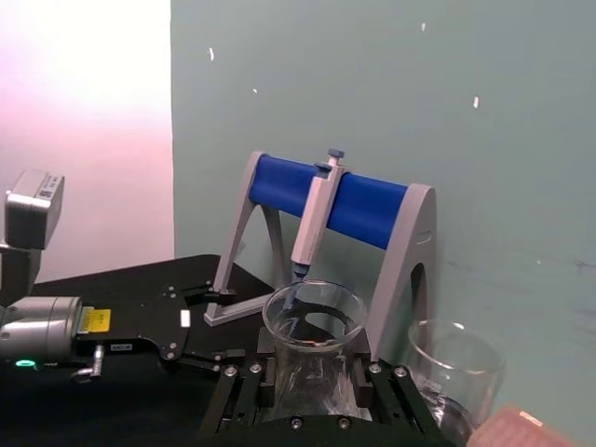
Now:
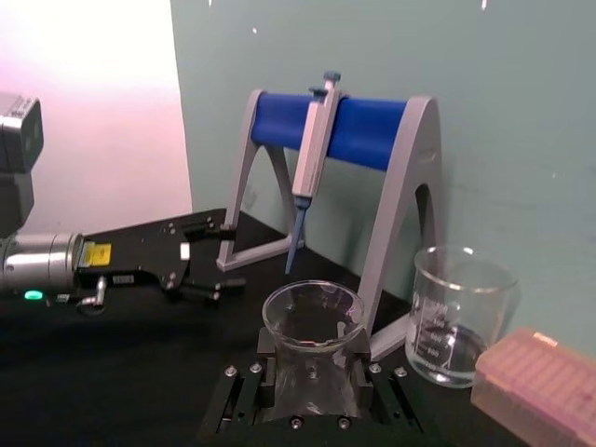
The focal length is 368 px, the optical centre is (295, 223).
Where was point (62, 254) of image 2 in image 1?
[62, 321]
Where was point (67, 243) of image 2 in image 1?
[67, 309]
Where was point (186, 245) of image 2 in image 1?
[187, 312]
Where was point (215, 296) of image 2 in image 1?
[215, 368]
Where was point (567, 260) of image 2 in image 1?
[550, 342]
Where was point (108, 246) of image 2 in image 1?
[107, 311]
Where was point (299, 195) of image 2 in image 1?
[298, 262]
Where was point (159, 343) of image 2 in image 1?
[146, 408]
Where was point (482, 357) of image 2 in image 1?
[473, 437]
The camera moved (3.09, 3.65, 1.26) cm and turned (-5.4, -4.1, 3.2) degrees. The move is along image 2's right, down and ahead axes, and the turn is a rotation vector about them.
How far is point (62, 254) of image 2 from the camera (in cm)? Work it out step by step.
Same point in image 1: (62, 321)
Lens distortion: small
With the camera's turn undone = (62, 321) rotated by (5.4, 4.1, -3.2) degrees = (106, 293)
Shift in x = 106 - 62 = 44 px
Pixels from centre = 106 - 295 = -189 px
Depth = (focal length × move right - pixels from centre × move ahead) / shift = (368 × 3.09 - (-189) × 1.26) / 44 = (1137.12 - (-238.14)) / 44 = 1375.26 / 44 = 31.3 cm
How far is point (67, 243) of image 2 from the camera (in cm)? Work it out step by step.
Same point in image 1: (67, 309)
Lens distortion: small
With the camera's turn undone = (67, 309) rotated by (5.4, 4.1, -3.2) degrees = (110, 282)
Shift in x = 110 - 67 = 43 px
Pixels from centre = 110 - 295 = -185 px
Depth = (focal length × move right - pixels from centre × move ahead) / shift = (368 × 3.09 - (-185) × 1.26) / 43 = (1137.12 - (-233.1)) / 43 = 1370.22 / 43 = 31.9 cm
